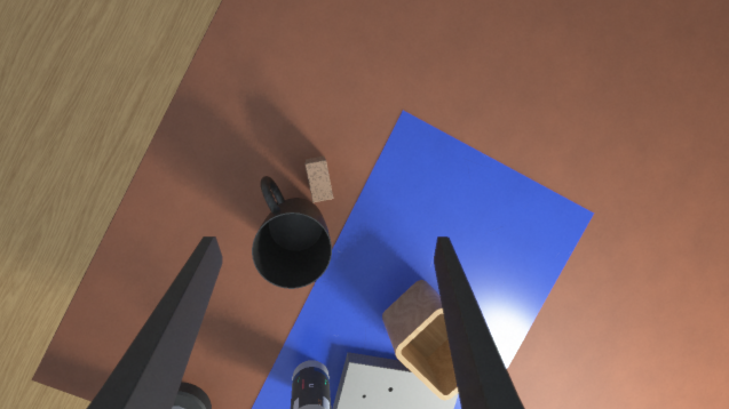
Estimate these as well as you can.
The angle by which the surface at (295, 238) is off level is 0 deg.
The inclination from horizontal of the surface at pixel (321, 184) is 0 deg.
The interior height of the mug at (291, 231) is 111 mm.
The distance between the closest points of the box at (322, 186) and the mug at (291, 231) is 7 mm.
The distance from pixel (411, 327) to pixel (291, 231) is 202 mm.
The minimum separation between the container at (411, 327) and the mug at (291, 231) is 143 mm.
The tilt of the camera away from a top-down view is 14 deg.
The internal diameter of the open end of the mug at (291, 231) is 84 mm.
